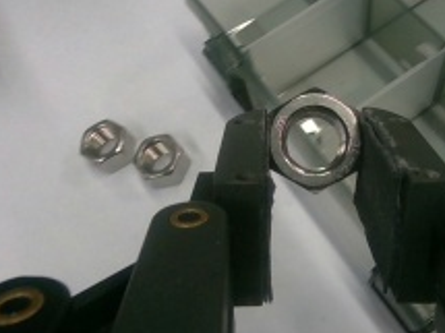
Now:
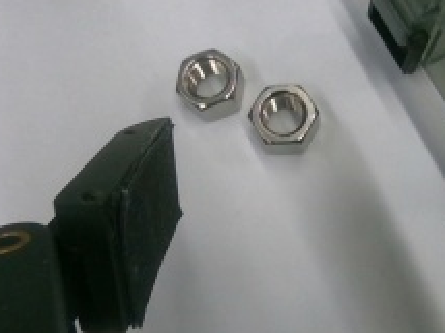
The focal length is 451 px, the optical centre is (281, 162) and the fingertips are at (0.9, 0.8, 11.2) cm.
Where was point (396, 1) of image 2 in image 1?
[216, 62]
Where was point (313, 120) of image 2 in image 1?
[179, 157]
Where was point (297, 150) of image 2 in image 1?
[175, 182]
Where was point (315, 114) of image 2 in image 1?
[181, 153]
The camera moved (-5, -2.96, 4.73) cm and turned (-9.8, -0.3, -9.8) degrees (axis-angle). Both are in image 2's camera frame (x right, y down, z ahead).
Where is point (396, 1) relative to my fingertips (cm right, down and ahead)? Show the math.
In image 1: (216, 62)
Lens distortion: small
Corrected for the turn = (216, 62) rotated by (9.8, 0.3, 9.8) degrees = (241, -33)
Disparity in x = 241 - 396 = -155 px
Pixels from centre = 241 - 281 = -40 px
Depth = (focal length * move right - pixels from centre * move ahead) / disparity = (451 * (-5) - (-40) * 4.73) / (-155) = (-2255 - (-189.2)) / (-155) = -2065.8 / (-155) = 13.3 cm
Right of the camera = (x - centre x) * depth / focal length = (396 - 281) * 13.3 / 451 = 3.4 cm
Down from the camera = (y - centre y) * depth / focal length = (1 - 162) * 13.3 / 451 = -4.7 cm
From the fingertips = (right, down, depth) - fingertips = (3.4, -4.7, 13.3) - (0.9, 0.8, 11.2) = (2.5, -5.5, 2.1) cm
Between the fingers? no
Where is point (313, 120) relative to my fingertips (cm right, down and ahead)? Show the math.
In image 1: (179, 157)
Lens distortion: small
Corrected for the turn = (179, 157) rotated by (9.8, 0.3, 9.8) degrees = (189, 62)
Disparity in x = 189 - 313 = -124 px
Pixels from centre = 189 - 281 = -92 px
Depth = (focal length * move right - pixels from centre * move ahead) / disparity = (451 * (-5) - (-92) * 4.73) / (-124) = (-2255 - (-435.16)) / (-124) = -1819.84 / (-124) = 14.7 cm
Right of the camera = (x - centre x) * depth / focal length = (313 - 281) * 14.7 / 451 = 1.0 cm
Down from the camera = (y - centre y) * depth / focal length = (120 - 162) * 14.7 / 451 = -1.4 cm
From the fingertips = (right, down, depth) - fingertips = (1.0, -1.4, 14.7) - (0.9, 0.8, 11.2) = (0.1, -2.2, 3.5) cm
Between the fingers? no
